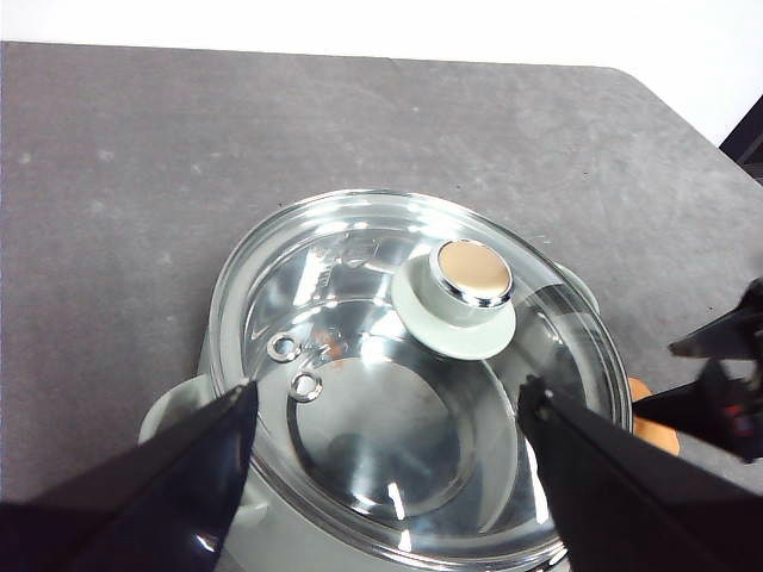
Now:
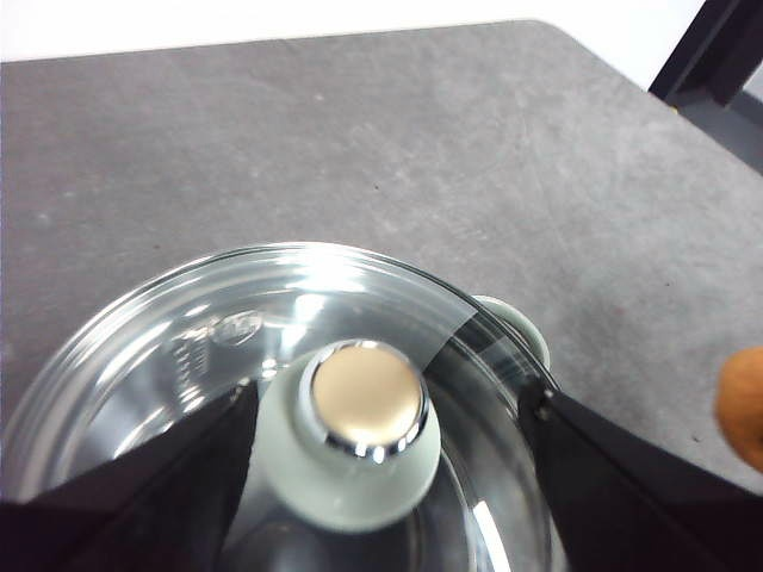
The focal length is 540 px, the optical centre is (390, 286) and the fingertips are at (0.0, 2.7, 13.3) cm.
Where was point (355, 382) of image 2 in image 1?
[466, 261]
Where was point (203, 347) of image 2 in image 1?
[330, 265]
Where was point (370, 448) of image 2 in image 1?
[471, 298]
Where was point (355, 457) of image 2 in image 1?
[461, 302]
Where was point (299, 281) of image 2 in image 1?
[413, 224]
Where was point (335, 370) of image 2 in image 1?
[454, 251]
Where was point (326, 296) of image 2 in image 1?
[430, 239]
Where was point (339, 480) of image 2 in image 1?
[443, 326]
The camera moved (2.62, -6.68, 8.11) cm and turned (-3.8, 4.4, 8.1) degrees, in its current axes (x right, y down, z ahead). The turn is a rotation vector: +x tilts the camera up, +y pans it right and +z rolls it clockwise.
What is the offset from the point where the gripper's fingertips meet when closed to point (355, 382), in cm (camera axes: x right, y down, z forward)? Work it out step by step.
Match in image 1: (466, 261)
Lens distortion: small
Without the rotation = (466, 261) rotated by (3.8, -4.4, -8.1) degrees = (418, 218)
Parallax in y = 218 − 382 = -164 px
Pixels from centre = 218 − 286 = -68 px
Depth = (focal length × move down − pixels from centre × move ahead) / parallax = (540 × (-6.68) − (-68) × 8.11) / (-164) = (-3607.2 − (-551.48)) / (-164) = -3055.72 / (-164) = 18.6 cm
Right of the camera = (x − centre x) × depth / focal length = (355 − 390) × 18.6 / 540 = -1.2 cm
Down from the camera = (y − centre y) × depth / focal length = (382 − 286) × 18.6 / 540 = 3.3 cm
Offset = (right, down, depth) − fingertips = (-1.2, 3.3, 18.6) − (0.0, 2.7, 13.3) = (-1.2, 0.6, 5.3) cm
Would the fingertips close on that exact spot? no
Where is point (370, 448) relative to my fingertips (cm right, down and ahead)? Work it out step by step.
Match in image 1: (471, 298)
Lens distortion: small
Without the rotation = (471, 298) rotated by (3.8, -4.4, -8.1) degrees = (428, 254)
Parallax in y = 254 − 448 = -194 px
Pixels from centre = 254 − 286 = -32 px
Depth = (focal length × move down − pixels from centre × move ahead) / parallax = (540 × (-6.68) − (-32) × 8.11) / (-194) = (-3607.2 − (-259.52)) / (-194) = -3347.68 / (-194) = 17.3 cm
Right of the camera = (x − centre x) × depth / focal length = (370 − 390) × 17.3 / 540 = -0.6 cm
Down from the camera = (y − centre y) × depth / focal length = (448 − 286) × 17.3 / 540 = 5.2 cm
Offset = (right, down, depth) − fingertips = (-0.6, 5.2, 17.3) − (0.0, 2.7, 13.3) = (-0.6, 2.5, 4.0) cm
Would the fingertips close on that exact spot? no
